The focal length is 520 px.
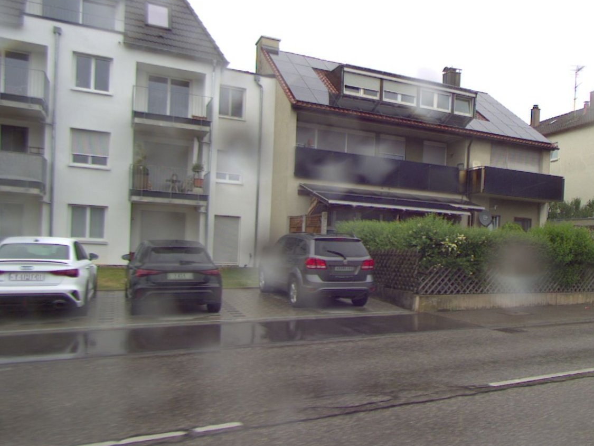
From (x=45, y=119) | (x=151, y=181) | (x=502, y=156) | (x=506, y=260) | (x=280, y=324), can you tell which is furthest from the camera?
(x=502, y=156)

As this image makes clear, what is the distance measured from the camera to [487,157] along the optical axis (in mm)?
25910

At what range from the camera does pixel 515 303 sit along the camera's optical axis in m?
12.9

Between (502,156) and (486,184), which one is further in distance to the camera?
(502,156)

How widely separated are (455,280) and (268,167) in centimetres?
1395

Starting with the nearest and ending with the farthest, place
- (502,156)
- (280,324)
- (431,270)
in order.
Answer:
(280,324) < (431,270) < (502,156)

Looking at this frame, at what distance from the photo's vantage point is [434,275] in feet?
39.9

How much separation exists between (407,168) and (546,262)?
36.7 ft

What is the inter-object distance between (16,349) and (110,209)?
12990 mm

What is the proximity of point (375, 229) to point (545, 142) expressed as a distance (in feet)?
52.4

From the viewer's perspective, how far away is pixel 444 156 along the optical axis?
87.4ft

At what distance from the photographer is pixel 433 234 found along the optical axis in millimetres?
12397

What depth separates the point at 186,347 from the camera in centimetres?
1030

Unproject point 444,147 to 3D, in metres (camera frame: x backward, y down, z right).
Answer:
(-26.67, -3.79, 7.72)

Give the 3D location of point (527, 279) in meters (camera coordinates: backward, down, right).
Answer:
(-13.26, 1.44, 6.17)

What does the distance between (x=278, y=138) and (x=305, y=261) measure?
12823 millimetres

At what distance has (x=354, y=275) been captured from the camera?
11.7m

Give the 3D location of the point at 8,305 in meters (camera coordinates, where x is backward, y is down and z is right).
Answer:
(-9.34, 1.35, -4.80)

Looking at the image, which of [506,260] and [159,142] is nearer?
[506,260]

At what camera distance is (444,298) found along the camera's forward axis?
476 inches

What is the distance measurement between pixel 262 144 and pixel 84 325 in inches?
632

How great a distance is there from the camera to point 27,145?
21.8 m

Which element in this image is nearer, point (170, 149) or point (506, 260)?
point (506, 260)
